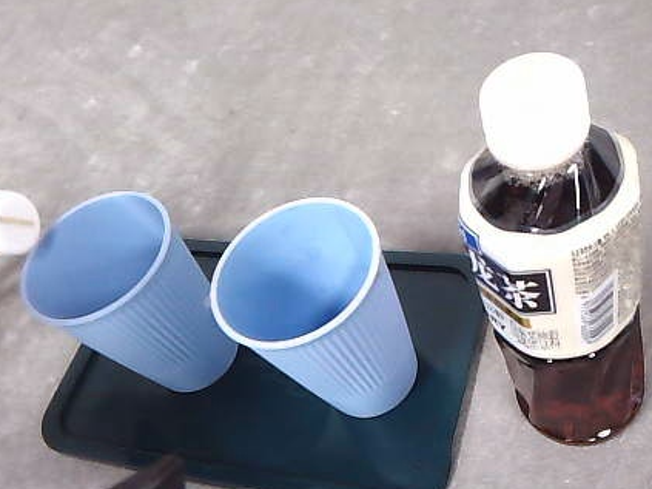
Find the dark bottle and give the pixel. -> (555, 273)
